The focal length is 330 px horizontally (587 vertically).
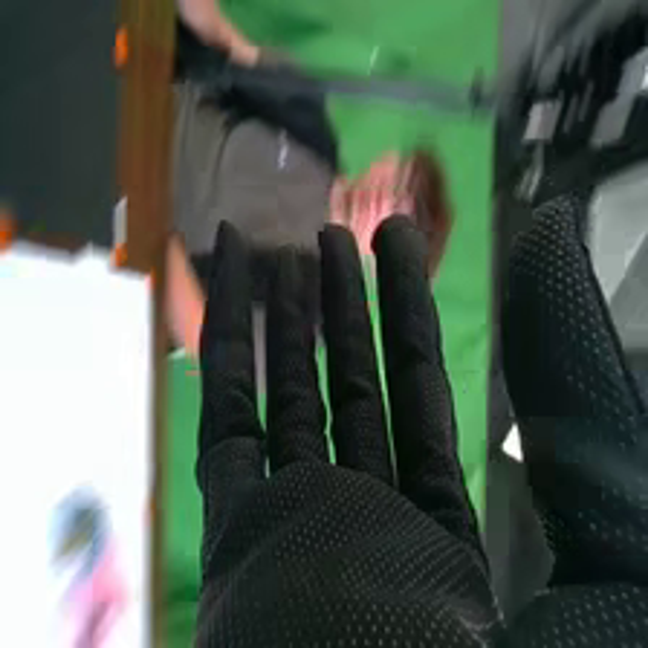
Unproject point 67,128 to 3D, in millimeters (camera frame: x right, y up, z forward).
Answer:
(-196, 82, 245)

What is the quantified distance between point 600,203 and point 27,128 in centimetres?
240.6

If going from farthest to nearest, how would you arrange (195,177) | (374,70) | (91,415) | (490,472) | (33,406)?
(490,472)
(374,70)
(195,177)
(91,415)
(33,406)

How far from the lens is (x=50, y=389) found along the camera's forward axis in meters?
0.230

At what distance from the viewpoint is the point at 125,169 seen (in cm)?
32.4

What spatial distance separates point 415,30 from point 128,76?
1.293 metres

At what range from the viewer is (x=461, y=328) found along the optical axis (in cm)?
145.4

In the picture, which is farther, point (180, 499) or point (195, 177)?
point (180, 499)

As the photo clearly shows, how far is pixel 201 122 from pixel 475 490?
4.327 feet

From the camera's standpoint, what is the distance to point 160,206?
0.407m

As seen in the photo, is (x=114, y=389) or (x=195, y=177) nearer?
(x=114, y=389)

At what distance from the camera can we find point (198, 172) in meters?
0.783

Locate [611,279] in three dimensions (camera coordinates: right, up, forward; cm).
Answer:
(153.9, 13.0, 175.1)

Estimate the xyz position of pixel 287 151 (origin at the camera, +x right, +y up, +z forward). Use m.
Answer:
(-0.102, 0.248, 0.848)

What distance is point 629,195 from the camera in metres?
1.709

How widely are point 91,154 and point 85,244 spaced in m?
0.044

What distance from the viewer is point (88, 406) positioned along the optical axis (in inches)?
10.67

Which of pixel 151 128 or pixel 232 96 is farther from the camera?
pixel 232 96

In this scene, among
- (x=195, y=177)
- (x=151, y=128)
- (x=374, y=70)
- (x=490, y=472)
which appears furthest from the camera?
(x=490, y=472)

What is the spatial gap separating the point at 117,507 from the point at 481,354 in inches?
57.01

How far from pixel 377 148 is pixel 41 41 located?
52.24 inches

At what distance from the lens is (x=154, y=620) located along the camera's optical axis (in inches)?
15.66

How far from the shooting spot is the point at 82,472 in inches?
10.42
